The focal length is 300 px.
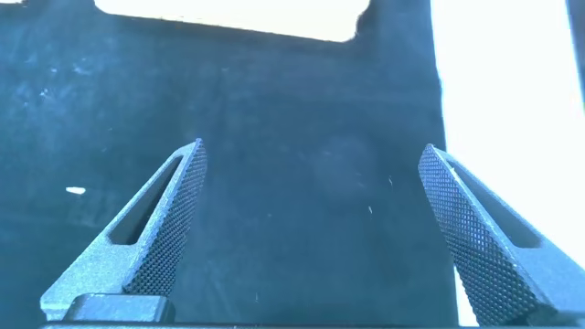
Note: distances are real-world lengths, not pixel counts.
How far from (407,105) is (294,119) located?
17.1 centimetres

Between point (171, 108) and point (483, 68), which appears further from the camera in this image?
point (483, 68)

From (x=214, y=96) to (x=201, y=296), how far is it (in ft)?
0.875

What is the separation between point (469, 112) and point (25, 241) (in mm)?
627

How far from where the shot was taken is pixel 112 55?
1.403 ft

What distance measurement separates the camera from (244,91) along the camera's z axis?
0.430 meters

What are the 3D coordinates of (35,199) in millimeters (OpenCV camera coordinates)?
(-322, 40, 370)

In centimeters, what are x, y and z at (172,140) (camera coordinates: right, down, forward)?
(-16.1, -3.7, 40.4)

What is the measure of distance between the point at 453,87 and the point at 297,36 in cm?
25.6

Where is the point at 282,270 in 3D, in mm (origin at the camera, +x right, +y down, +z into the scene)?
(-10, 129, 373)

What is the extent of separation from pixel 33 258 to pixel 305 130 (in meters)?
0.375

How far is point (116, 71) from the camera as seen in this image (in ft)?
1.386

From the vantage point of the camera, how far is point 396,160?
1.383ft

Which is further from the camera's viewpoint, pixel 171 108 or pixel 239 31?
pixel 239 31

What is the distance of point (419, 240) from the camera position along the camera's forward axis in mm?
395

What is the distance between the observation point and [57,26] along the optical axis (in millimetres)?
431

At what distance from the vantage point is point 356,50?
460 mm

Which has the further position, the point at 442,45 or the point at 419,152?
the point at 442,45

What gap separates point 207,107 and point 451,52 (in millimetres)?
393

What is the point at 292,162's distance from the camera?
1.343 feet

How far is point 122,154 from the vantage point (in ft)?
1.292

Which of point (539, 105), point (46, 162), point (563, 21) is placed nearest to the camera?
point (46, 162)

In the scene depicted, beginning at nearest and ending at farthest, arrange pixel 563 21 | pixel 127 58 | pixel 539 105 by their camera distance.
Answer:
pixel 127 58
pixel 539 105
pixel 563 21
